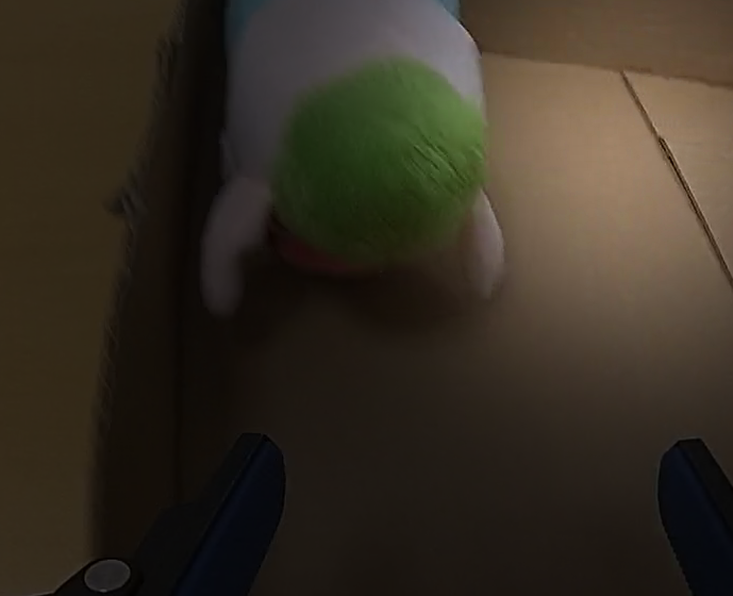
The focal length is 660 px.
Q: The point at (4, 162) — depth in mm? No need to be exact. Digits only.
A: 263
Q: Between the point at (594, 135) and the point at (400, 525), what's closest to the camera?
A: point at (400, 525)
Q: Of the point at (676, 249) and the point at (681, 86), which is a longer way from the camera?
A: point at (681, 86)
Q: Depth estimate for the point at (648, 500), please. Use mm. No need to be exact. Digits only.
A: 211
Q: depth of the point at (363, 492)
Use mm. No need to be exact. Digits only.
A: 202
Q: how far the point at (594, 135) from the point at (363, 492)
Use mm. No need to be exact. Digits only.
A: 226
